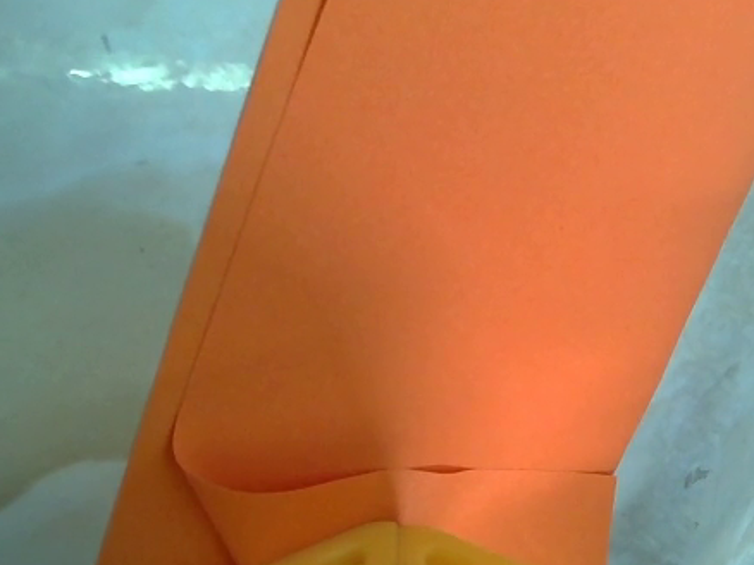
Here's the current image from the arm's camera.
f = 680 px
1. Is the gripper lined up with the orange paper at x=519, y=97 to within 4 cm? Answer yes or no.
no
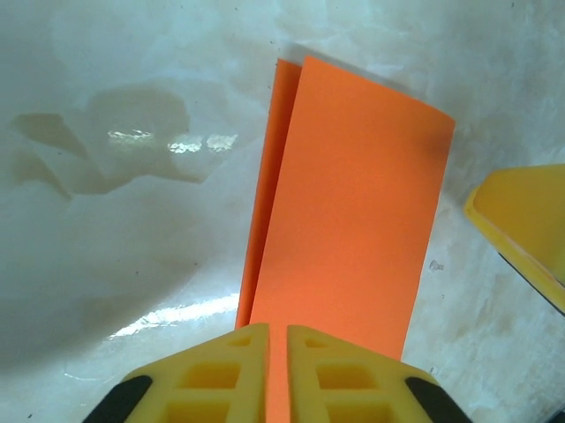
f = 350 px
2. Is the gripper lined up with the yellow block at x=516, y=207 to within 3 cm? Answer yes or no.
no
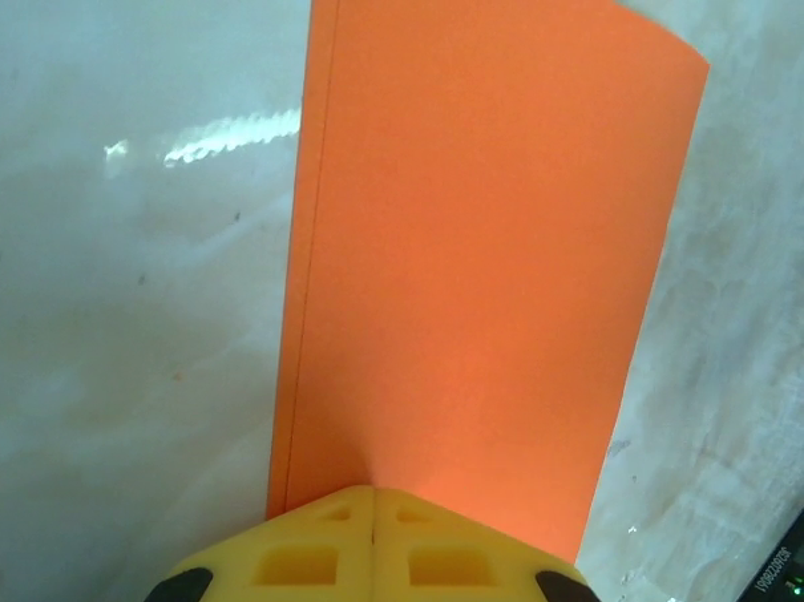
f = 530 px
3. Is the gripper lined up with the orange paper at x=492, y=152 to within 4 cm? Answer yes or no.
no
